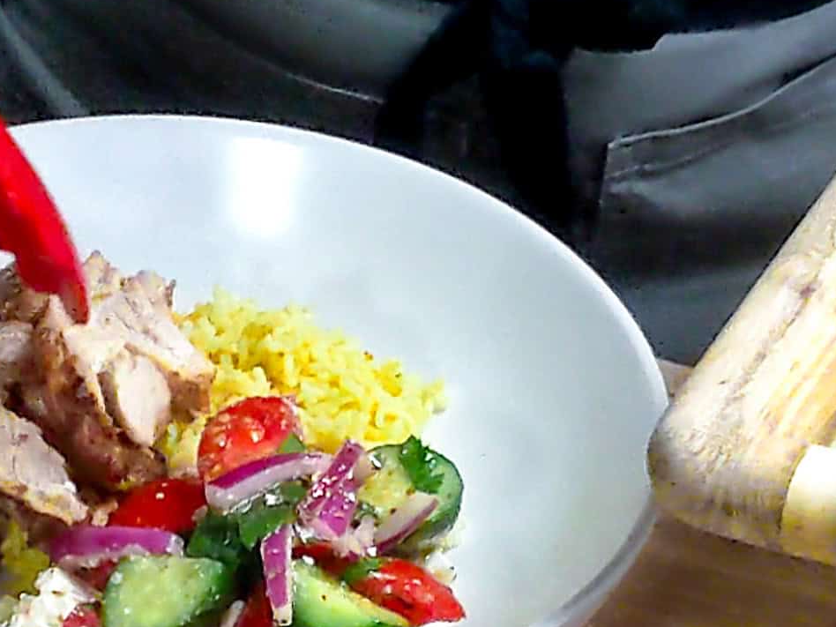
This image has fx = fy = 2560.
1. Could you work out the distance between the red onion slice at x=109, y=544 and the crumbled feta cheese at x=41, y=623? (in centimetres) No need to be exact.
3
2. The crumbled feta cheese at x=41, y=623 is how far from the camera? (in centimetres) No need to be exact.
63
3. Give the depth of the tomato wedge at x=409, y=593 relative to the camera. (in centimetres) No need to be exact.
64
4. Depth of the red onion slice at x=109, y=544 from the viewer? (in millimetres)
653
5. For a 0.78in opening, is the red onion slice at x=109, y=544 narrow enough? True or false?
True
